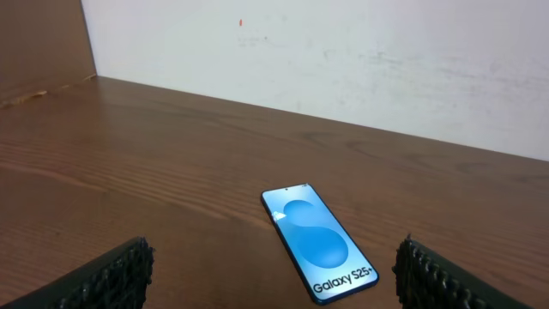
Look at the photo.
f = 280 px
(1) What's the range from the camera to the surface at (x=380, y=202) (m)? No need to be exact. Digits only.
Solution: 0.39
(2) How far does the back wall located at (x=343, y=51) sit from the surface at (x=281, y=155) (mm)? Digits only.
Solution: 245
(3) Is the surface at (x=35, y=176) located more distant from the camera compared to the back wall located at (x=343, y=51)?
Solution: No
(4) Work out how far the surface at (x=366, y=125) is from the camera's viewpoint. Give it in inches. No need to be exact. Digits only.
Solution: 24
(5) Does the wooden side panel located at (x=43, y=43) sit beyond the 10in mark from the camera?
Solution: Yes
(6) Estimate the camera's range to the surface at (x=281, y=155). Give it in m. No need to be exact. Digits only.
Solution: 0.46
